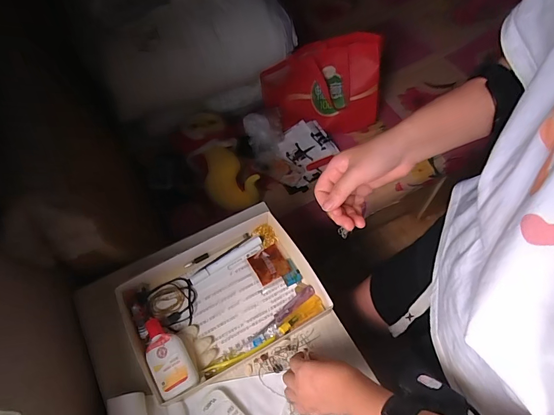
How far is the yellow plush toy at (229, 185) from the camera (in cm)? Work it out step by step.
Edge pixels: (231, 150), (231, 212)
Actual size ≈ 17.1 cm
Apparent size = 212 - 150 = 62 px
Focal length ≈ 370 px
Distance from the camera = focal length × actual size / apparent size = 370 × 17.1 / 62 = 102.0 cm
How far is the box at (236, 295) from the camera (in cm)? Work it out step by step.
Edge pixels: (135, 354), (306, 261)
Actual size ≈ 33.7 cm
Apparent size = √((306 - 135)² + (354 - 261)²) = 195 px
Distance from the camera = focal length × actual size / apparent size = 370 × 33.7 / 195 = 63.9 cm
